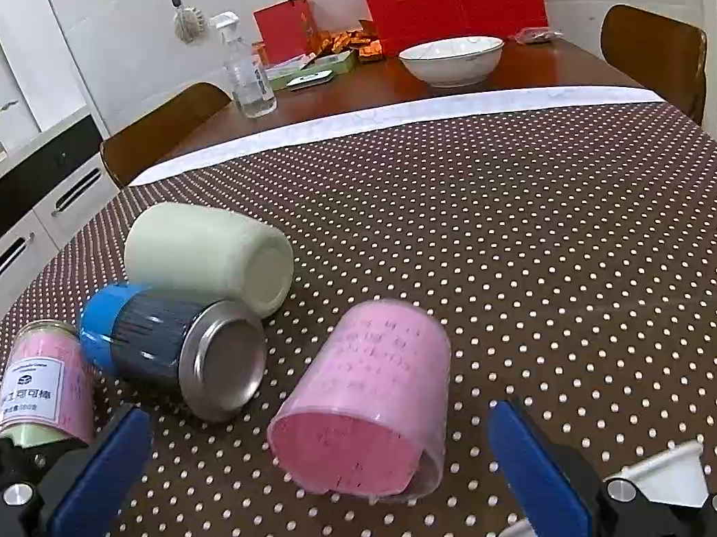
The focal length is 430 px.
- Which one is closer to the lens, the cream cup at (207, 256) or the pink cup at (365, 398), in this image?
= pink cup
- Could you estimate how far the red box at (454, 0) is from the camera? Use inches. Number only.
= 29
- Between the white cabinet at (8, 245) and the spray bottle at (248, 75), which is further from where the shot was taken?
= white cabinet
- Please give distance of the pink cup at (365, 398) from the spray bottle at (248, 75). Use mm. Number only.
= 733
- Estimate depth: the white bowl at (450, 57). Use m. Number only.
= 0.51
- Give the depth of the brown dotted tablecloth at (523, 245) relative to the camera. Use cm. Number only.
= 26
